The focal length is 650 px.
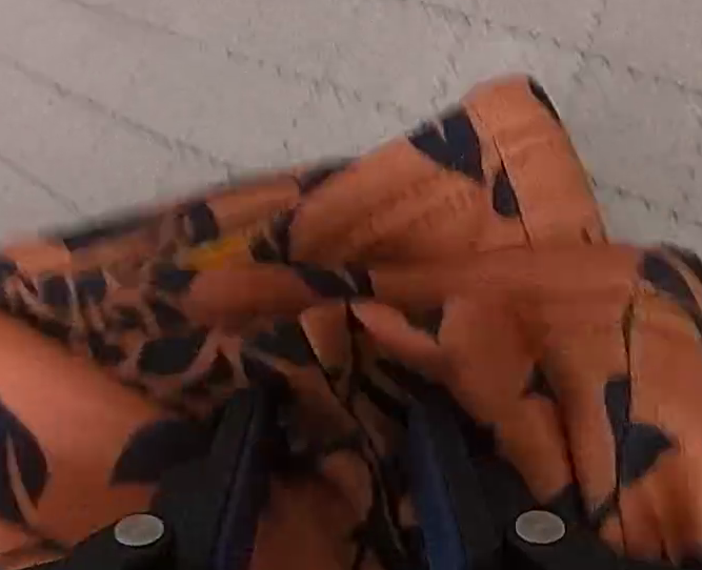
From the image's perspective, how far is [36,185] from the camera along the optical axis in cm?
20.5

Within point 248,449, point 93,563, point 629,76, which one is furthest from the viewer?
point 629,76

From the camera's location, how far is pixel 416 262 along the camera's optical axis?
0.134 meters

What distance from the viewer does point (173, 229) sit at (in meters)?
0.149

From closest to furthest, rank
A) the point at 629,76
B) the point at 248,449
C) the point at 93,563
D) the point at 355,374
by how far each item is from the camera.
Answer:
the point at 93,563 < the point at 248,449 < the point at 355,374 < the point at 629,76

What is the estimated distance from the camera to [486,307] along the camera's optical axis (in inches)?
4.61

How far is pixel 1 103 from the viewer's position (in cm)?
22.8

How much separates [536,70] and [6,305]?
146 millimetres

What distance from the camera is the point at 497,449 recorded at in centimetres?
10.6

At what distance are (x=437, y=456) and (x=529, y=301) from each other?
3.5 cm

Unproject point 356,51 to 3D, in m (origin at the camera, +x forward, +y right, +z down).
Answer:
(0.176, 0.002, -0.066)

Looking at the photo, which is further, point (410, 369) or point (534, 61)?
point (534, 61)

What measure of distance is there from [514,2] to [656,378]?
11.2 cm

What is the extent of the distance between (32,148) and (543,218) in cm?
18.0

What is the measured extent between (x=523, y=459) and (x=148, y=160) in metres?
0.142

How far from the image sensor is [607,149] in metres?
0.143

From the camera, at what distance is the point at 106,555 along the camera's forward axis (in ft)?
0.243

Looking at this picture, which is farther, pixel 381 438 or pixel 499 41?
pixel 499 41

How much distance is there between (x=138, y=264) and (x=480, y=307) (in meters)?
0.077

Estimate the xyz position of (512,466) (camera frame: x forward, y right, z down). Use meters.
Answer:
(0.102, 0.026, 0.030)

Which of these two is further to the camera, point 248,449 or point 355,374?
point 355,374

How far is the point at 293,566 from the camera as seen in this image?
0.106 m

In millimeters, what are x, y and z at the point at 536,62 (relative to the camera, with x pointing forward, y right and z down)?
(156, 48, -57)
